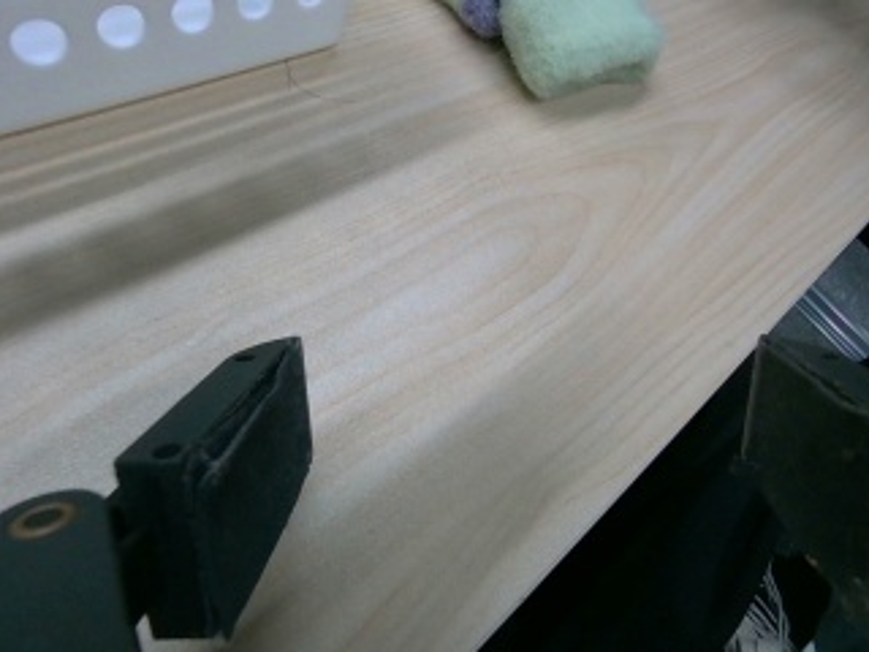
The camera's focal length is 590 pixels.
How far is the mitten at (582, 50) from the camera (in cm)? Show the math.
Actual span ≈ 4.8 cm
Edges: (509, 50), (658, 50)
Apparent span = 658 - 509 = 149 px
Depth = focal length × actual span / apparent span = 590 × 4.8 / 149 = 19.0 cm
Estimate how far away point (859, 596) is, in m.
0.069
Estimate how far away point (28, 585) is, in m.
0.050
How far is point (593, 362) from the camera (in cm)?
14.5
